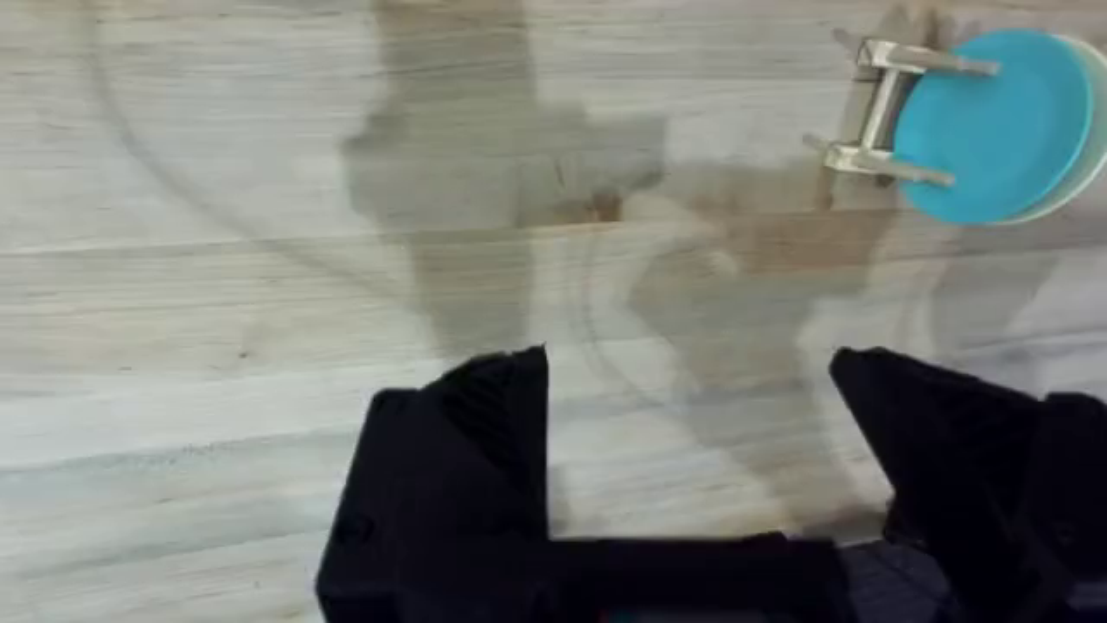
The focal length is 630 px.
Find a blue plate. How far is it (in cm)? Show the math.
Location: (997, 128)
Endpoints: (946, 73), (1049, 190)
Size in pixels = sqrt((1049 - 946)**2 + (190 - 73)**2) = 156 px
Real size ~ 9.9 cm
Depth = focal length * real size / size in pixels = 630 * 9.9 / 156 = 40.0 cm
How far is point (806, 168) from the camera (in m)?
0.449
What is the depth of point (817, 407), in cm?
55.2
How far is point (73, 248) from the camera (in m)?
0.353
